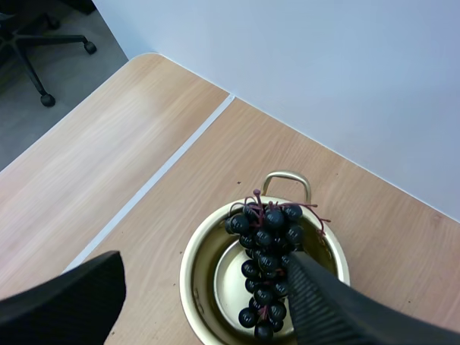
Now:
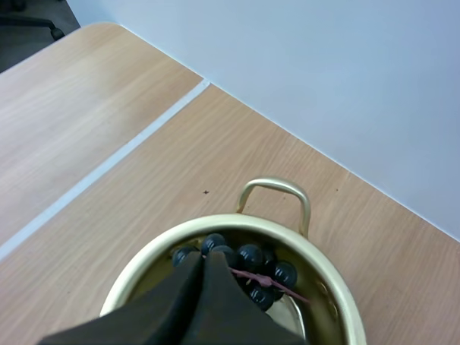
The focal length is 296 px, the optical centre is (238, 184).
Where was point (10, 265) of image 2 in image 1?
[110, 241]
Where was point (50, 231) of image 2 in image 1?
[133, 217]
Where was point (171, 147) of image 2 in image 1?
[210, 150]
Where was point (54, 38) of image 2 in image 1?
[87, 51]
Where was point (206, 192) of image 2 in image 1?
[238, 183]
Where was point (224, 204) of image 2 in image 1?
[252, 190]
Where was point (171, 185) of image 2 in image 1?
[213, 179]
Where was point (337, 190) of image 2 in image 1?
[337, 174]
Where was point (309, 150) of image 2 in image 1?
[315, 145]
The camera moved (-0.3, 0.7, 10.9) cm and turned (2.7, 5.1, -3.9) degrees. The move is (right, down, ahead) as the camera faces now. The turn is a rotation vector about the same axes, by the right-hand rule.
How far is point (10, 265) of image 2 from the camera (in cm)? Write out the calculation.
Match in image 1: (110, 241)
Lens distortion: small
Without the rotation = (110, 241) rotated by (-2.7, -5.1, 3.9) degrees = (72, 248)
Disparity in x = 72 - 10 = 62 px
Pixels from centre = 72 - 238 = -166 px
Depth = (focal length * move right - pixels from centre * move ahead) / disparity = (296 * (-0.3) - (-166) * 10.9) / 62 = (-88.8 - (-1809.4)) / 62 = 1720.6 / 62 = 27.8 cm
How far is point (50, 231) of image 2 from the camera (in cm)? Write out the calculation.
Match in image 1: (133, 217)
Lens distortion: small
Without the rotation = (133, 217) rotated by (-2.7, -5.1, 3.9) degrees = (99, 224)
Disparity in x = 99 - 50 = 49 px
Pixels from centre = 99 - 238 = -139 px
Depth = (focal length * move right - pixels from centre * move ahead) / disparity = (296 * (-0.3) - (-139) * 10.9) / 49 = (-88.8 - (-1515.1)) / 49 = 1426.3 / 49 = 29.1 cm
